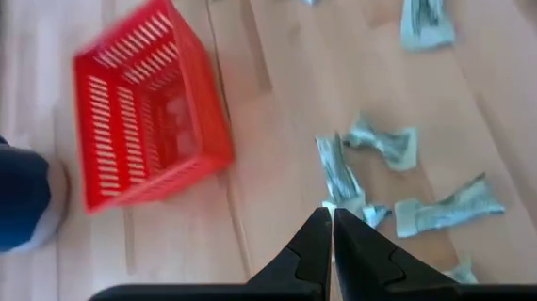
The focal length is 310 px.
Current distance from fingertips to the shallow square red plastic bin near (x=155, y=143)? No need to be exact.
0.23 m

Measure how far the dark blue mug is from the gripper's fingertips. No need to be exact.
0.32 m

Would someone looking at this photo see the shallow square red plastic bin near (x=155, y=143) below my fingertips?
no

